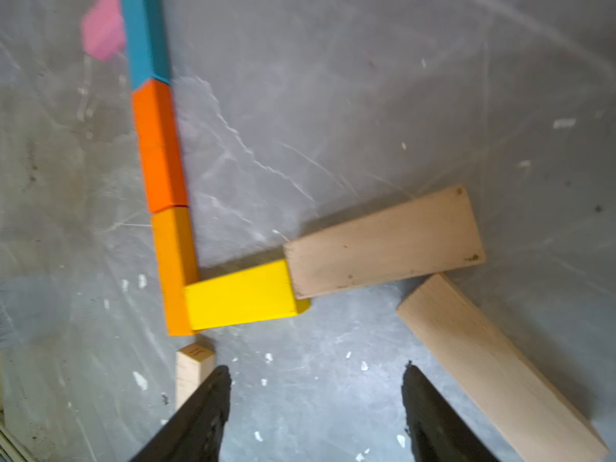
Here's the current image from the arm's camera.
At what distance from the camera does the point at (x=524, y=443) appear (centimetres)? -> 9.9
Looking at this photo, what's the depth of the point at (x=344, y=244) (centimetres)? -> 12.6
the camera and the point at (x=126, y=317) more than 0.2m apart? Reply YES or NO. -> YES
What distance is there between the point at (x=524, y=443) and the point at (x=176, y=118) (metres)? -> 0.268
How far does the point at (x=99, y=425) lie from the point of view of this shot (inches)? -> 11.5
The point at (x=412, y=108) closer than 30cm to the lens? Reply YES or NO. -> YES
